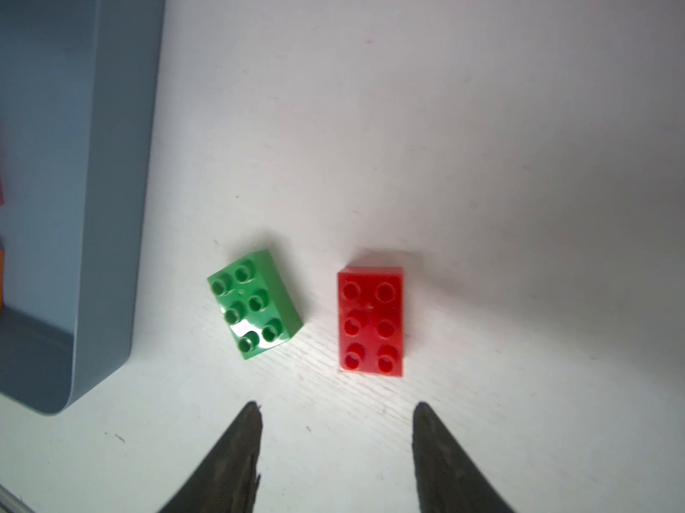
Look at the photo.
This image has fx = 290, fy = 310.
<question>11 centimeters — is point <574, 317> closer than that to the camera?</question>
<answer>no</answer>
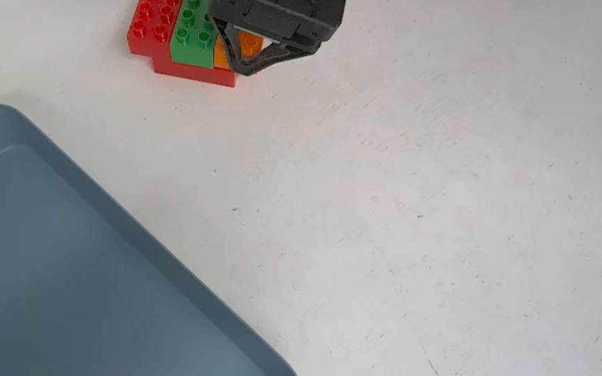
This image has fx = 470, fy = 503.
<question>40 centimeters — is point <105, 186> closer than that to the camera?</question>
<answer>yes</answer>
